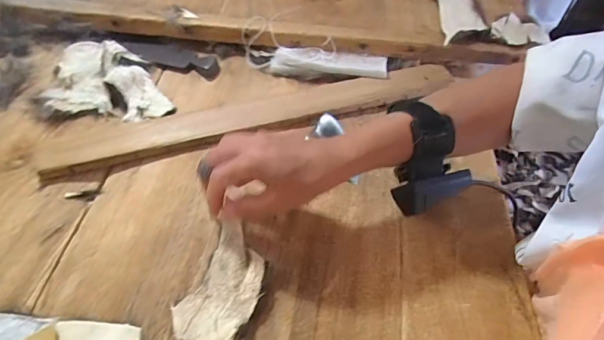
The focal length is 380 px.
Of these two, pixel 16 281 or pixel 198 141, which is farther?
pixel 198 141

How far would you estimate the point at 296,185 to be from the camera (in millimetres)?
308

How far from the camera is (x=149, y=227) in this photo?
0.37m

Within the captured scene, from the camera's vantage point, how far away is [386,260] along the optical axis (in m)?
0.36

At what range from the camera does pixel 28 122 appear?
17.38 inches

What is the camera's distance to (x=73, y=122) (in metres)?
0.44

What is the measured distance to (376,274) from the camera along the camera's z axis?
354 mm

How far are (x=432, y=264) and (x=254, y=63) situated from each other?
0.34m

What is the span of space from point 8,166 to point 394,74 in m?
0.46

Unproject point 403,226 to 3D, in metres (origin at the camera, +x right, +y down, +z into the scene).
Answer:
(0.100, 0.056, 0.384)

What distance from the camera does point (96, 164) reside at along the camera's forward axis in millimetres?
403

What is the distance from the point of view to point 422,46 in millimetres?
500

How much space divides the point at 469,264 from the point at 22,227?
1.408ft

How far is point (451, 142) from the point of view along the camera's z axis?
326 mm

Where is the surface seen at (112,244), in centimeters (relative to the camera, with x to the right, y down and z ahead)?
(-17.9, 7.0, 35.5)

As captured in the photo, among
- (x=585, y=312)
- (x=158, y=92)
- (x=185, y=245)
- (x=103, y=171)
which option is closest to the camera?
(x=585, y=312)

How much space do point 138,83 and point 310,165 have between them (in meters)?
0.29

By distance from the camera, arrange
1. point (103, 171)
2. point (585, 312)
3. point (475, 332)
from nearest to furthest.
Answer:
point (585, 312)
point (475, 332)
point (103, 171)

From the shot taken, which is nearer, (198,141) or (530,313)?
(530,313)

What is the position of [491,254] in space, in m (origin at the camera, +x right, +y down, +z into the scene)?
(0.181, 0.081, 0.374)

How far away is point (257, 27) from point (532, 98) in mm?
335

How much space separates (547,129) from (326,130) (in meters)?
0.21
